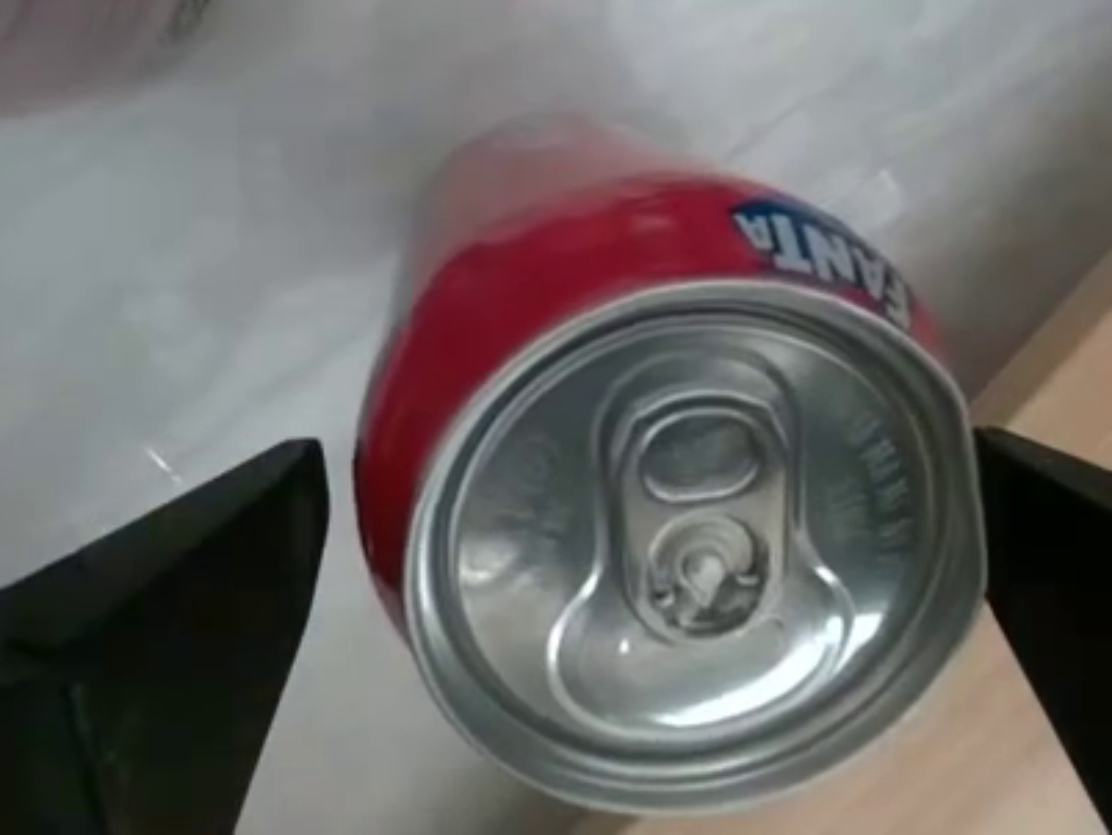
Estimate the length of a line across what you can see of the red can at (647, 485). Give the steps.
Actual size ≈ 6.7 cm
Opposite edges: (373, 382), (974, 609)
Size in the image = √((974 − 373)² + (609 − 382)²) = 642 px
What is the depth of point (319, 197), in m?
0.19
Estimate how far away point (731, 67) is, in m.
0.19
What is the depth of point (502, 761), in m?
0.09
